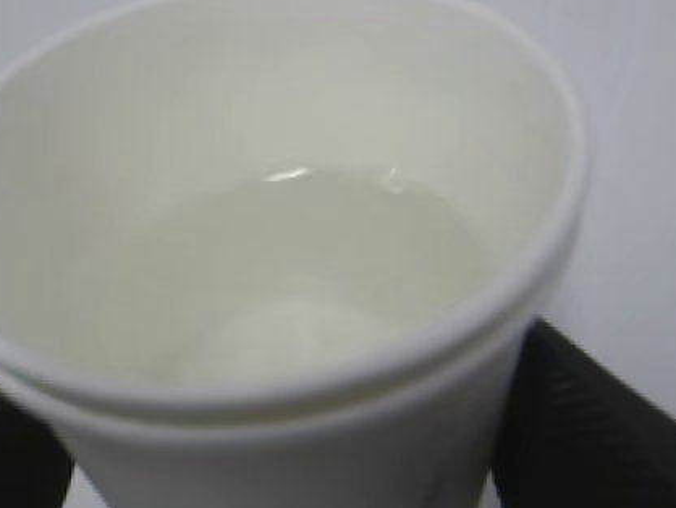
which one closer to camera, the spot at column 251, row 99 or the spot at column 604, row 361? The spot at column 251, row 99
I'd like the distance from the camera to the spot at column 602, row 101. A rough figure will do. 24 cm
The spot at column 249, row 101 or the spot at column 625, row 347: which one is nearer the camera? The spot at column 249, row 101
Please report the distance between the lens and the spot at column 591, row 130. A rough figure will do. 22 cm
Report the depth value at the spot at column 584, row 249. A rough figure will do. 19 cm
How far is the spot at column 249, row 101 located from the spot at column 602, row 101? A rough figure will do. 15 cm
